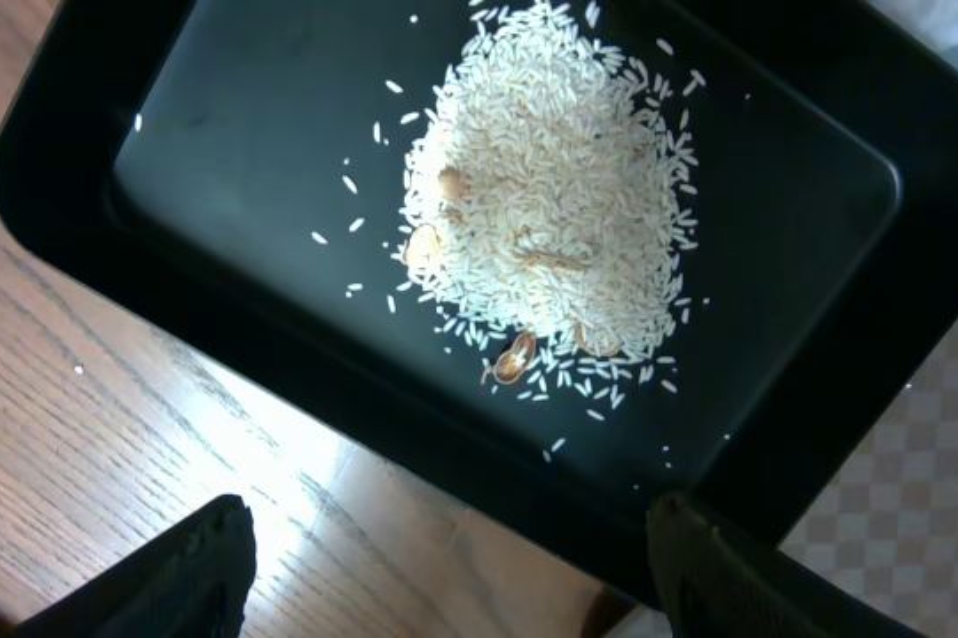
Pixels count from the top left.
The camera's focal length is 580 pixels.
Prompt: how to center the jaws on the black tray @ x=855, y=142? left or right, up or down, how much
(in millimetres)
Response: Right by 146 mm, up by 40 mm.

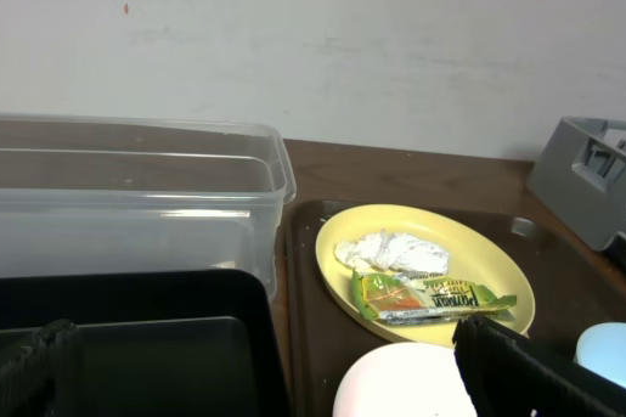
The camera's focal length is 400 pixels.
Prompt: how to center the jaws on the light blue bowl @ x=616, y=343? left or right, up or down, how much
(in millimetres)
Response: Right by 242 mm, down by 136 mm.

